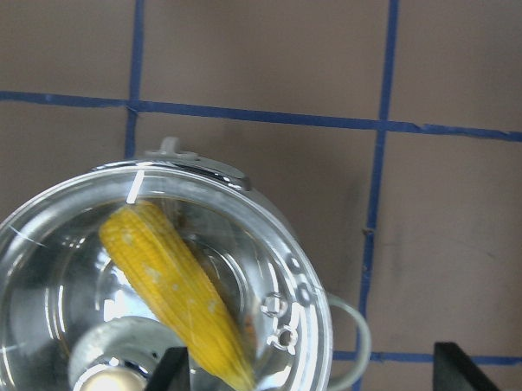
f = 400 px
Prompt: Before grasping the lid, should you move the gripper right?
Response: no

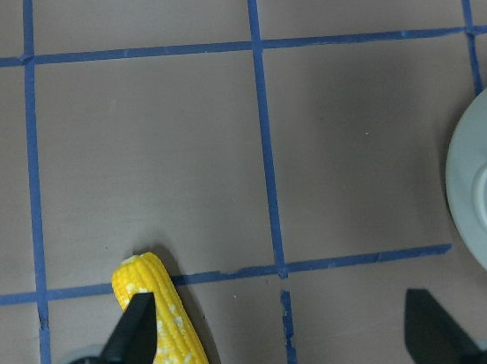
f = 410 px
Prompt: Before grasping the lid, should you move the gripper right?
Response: yes

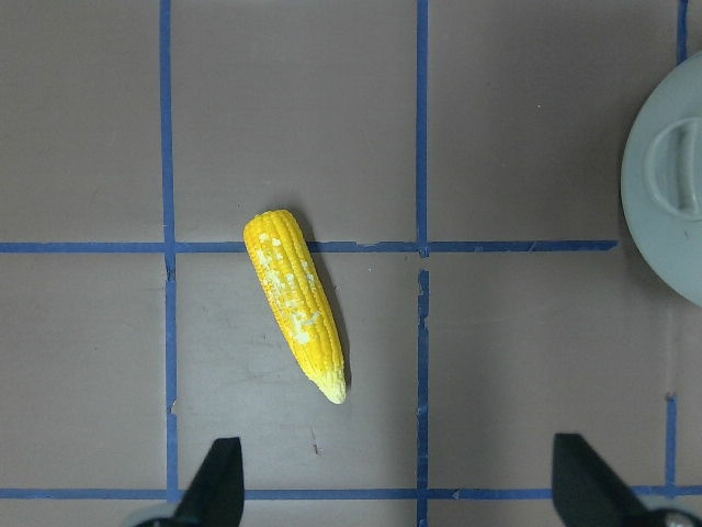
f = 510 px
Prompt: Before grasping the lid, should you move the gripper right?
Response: yes

